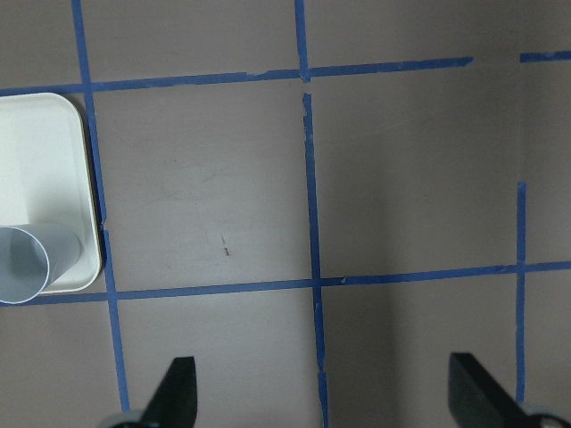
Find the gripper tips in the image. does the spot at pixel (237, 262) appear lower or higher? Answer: higher
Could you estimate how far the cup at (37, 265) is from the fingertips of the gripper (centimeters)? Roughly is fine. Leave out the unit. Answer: 42
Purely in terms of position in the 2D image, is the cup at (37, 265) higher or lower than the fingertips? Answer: higher
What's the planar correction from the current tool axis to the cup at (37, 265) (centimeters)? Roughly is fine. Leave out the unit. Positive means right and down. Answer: (-30, 3)
